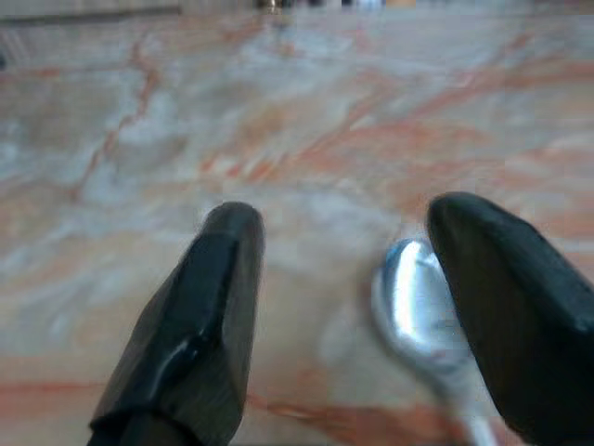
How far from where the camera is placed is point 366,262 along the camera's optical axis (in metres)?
0.185

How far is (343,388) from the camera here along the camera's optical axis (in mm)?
136

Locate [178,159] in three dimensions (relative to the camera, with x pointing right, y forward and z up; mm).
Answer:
(-89, 285, 45)

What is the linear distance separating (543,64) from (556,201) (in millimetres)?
253

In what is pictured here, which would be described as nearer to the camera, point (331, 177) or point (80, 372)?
point (80, 372)

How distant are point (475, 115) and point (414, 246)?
0.195 metres

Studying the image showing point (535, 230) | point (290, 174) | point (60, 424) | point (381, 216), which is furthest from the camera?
point (290, 174)

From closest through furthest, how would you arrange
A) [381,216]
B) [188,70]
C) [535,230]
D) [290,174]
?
1. [535,230]
2. [381,216]
3. [290,174]
4. [188,70]

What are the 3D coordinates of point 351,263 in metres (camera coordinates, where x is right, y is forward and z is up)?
(0.028, 0.186, -0.023)

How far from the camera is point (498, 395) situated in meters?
0.072

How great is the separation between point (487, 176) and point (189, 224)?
18.9 centimetres

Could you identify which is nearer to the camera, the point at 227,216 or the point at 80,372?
the point at 227,216

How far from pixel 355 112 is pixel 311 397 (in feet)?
0.825

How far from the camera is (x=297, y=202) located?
9.02 inches

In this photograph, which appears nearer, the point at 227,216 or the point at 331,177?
the point at 227,216

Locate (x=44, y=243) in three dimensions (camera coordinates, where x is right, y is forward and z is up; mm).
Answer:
(-149, 218, -16)

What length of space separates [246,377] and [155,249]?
0.151 meters

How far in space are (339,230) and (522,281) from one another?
0.144 m

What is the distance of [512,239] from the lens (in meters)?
0.069

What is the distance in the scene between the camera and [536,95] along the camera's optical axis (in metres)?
0.324

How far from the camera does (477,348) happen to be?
7.9 centimetres

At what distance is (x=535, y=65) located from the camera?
0.381 m

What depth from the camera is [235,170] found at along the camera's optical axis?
26.4 centimetres
